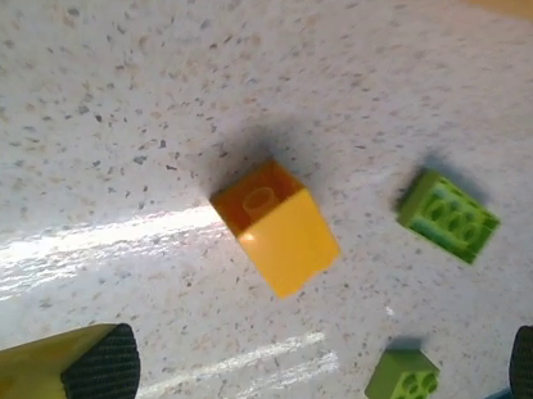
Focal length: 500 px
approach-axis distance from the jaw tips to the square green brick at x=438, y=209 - 154 millimeters
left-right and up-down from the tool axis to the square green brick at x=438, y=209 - Right: 59 millimeters, then down: 64 millimeters
